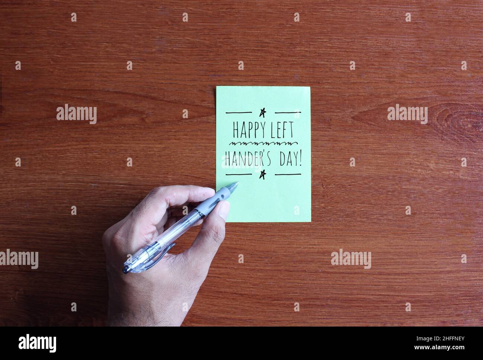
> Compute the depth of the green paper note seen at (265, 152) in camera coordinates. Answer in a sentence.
In this image, the depth of the green paper note seen at (265, 152) is roughly 41.3 centimeters.
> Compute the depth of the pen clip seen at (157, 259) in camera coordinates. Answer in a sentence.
In this image, the depth of the pen clip seen at (157, 259) is roughly 34.6 centimeters.
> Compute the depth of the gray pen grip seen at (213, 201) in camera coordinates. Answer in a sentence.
In this image, the depth of the gray pen grip seen at (213, 201) is roughly 38.5 centimeters.
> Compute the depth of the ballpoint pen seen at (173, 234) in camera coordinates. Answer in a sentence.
In this image, the depth of the ballpoint pen seen at (173, 234) is roughly 35.9 centimeters.
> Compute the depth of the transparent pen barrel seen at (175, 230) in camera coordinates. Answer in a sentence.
In this image, the depth of the transparent pen barrel seen at (175, 230) is roughly 36.1 centimeters.
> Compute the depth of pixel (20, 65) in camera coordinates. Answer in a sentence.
In this image, the depth of pixel (20, 65) is roughly 40.9 centimeters.
